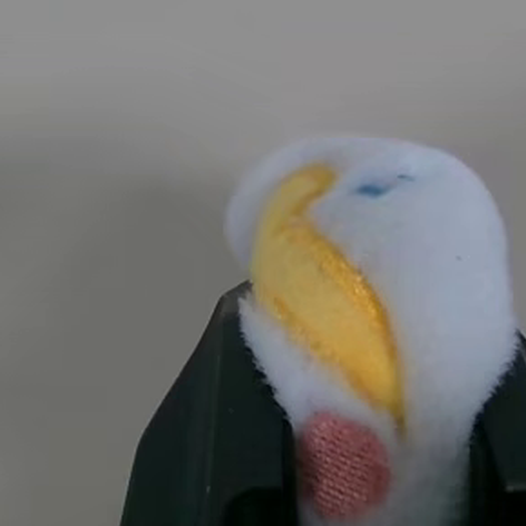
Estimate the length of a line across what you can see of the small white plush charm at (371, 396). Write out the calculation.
Real size ~ 2.1 cm
Edge pixels: (285, 411), (502, 375)
Size in pixels = sqrt((502 - 285)**2 + (411 - 375)**2) = 220 px
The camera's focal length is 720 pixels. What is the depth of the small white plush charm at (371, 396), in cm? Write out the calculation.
Depth = focal length * real size / size in pixels = 720 * 2.1 / 220 = 6.9 cm
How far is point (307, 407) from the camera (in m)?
0.06
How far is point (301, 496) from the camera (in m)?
0.06
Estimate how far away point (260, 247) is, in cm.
7.3
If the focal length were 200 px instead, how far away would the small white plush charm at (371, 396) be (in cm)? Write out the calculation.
Depth = focal length * real size / size in pixels = 200 * 2.1 / 220 = 1.9 cm
